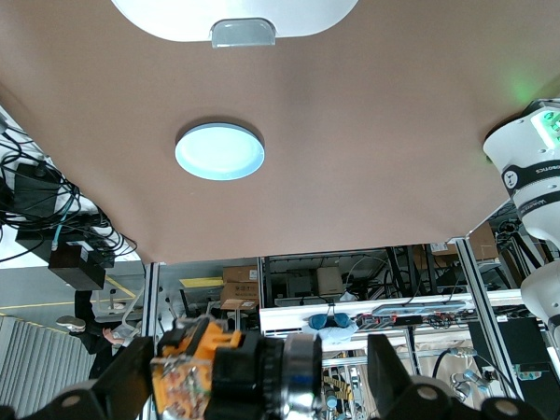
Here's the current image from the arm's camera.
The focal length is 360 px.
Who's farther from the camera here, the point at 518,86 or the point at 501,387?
the point at 501,387
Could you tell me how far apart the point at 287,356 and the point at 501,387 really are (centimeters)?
roughly 138.3 cm
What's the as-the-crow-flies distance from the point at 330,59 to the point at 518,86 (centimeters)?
roughly 38.0 cm
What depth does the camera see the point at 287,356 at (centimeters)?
roughly 14.0 cm
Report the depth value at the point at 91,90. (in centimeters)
roughly 60.2 cm
